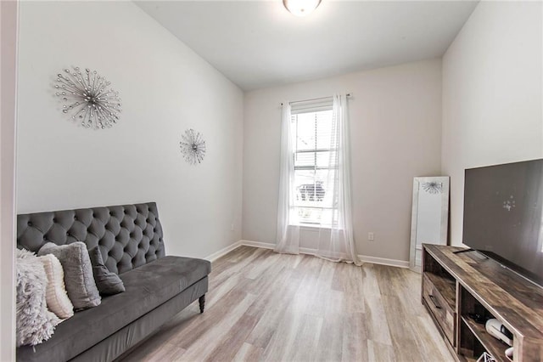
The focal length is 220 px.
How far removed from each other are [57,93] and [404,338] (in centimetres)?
326

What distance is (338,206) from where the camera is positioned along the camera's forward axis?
347 centimetres

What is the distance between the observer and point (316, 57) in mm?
3072

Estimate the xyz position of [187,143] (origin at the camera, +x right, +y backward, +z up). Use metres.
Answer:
(-1.12, -2.90, 0.50)

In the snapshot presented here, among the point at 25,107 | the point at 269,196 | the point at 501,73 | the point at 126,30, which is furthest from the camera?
the point at 269,196

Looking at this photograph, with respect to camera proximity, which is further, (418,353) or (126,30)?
(126,30)

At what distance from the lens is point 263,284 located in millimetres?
2623

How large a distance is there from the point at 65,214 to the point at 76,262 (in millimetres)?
498

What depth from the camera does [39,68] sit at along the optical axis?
5.08 feet

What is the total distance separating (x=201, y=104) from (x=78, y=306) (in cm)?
264

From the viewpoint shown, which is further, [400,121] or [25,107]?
[400,121]

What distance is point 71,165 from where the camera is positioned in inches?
68.4

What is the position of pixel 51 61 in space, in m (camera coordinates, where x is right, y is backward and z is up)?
(-1.62, -1.61, 0.88)

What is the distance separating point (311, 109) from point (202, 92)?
178 cm

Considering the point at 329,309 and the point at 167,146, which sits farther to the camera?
the point at 167,146

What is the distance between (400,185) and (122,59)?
3726 mm

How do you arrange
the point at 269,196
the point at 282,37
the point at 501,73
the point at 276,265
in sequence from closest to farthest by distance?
1. the point at 501,73
2. the point at 282,37
3. the point at 276,265
4. the point at 269,196

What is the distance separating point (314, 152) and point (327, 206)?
36.4 inches

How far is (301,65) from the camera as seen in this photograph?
327 centimetres

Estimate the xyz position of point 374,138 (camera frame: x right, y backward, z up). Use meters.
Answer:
(1.58, -3.36, 0.64)

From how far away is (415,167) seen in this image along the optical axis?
315 centimetres

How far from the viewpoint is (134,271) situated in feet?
6.00

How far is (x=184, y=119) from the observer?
9.36 feet
